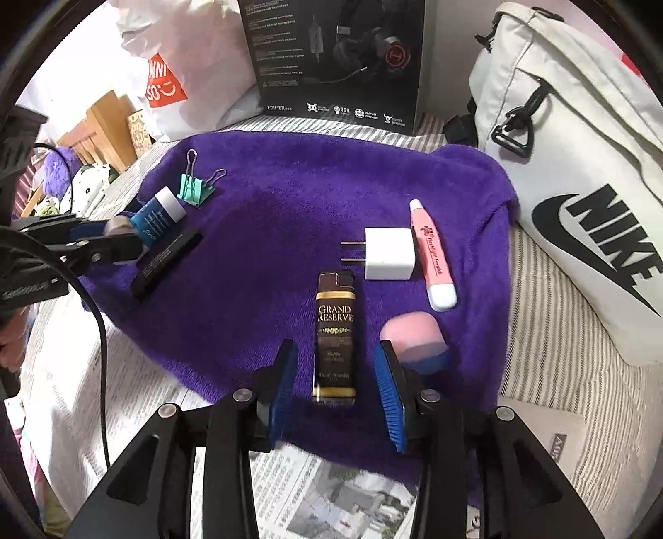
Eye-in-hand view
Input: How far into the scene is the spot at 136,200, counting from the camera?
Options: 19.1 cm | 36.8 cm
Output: 19.1 cm
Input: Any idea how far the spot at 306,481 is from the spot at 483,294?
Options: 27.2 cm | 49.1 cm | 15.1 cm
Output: 15.1 cm
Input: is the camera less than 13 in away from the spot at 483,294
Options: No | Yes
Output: Yes
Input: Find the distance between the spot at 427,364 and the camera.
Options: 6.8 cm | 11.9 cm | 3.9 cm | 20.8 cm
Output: 11.9 cm
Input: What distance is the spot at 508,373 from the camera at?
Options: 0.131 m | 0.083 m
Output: 0.131 m
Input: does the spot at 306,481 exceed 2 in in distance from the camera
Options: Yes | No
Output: Yes
